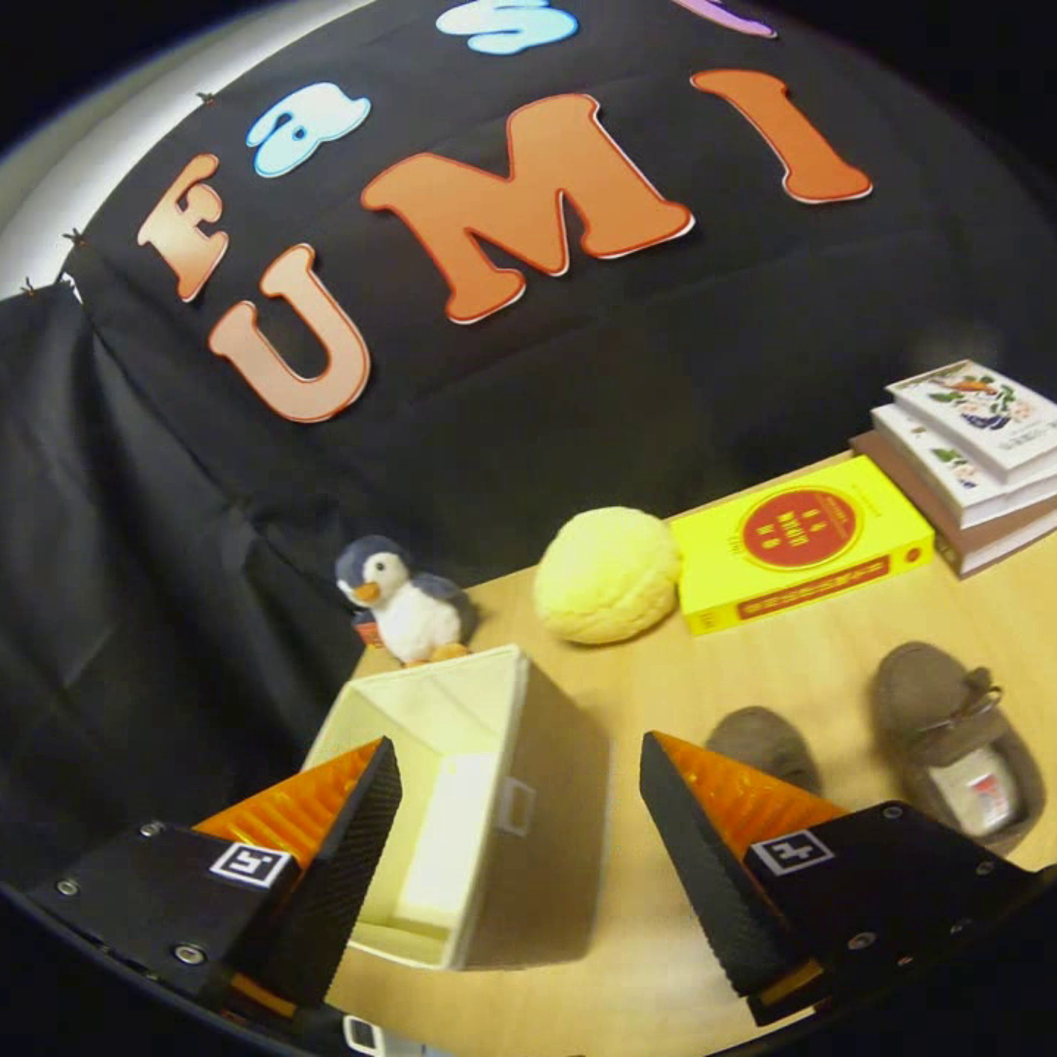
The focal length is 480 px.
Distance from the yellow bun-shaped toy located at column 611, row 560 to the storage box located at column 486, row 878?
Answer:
about 34.4cm
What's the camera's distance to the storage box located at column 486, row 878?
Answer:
about 18.7cm
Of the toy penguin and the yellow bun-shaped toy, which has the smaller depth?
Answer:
the yellow bun-shaped toy
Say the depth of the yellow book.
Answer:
about 42.9cm
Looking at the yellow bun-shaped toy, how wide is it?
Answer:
about 14.7cm
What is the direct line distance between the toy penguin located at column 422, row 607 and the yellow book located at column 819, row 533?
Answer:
about 48.4cm
